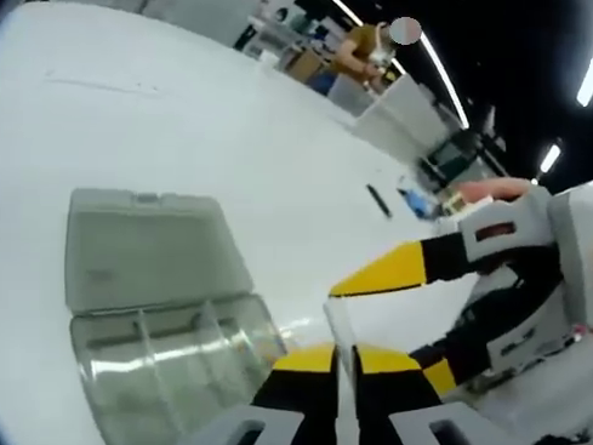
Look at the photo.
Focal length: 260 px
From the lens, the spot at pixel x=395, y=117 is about 111.0 cm away.
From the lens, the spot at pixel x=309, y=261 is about 36.2 cm away.
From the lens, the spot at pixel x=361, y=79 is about 131.2 cm away.
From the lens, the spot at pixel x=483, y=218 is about 10.3 cm away.
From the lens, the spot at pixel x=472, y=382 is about 174.1 cm away.
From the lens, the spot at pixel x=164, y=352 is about 17.3 cm away.
